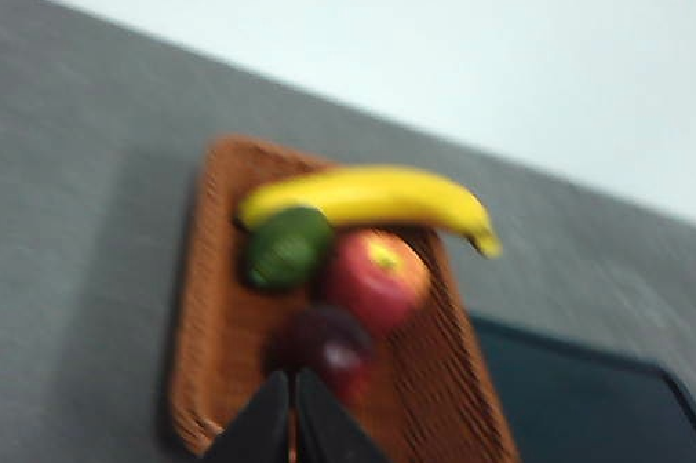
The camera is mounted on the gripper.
how much to nudge the hand left or right for the wicker basket near (430, 407)
[metres]
Answer: right by 0.087 metres
sideways move needed to align with the red-and-yellow apple near (375, 276) in metres?
Answer: right by 0.053 metres
What's the image-vertical offset of the wicker basket near (430, 407) from the gripper's line in the wrist camera in metres?
Answer: down by 0.170 metres
Gripper pointing at the green avocado near (287, 248) with under 0.037 metres of offset from its axis?
Answer: no
How far forward must the end effector still travel before its fingertips come level with the green avocado near (287, 248) in metres?
Answer: 0.287 metres
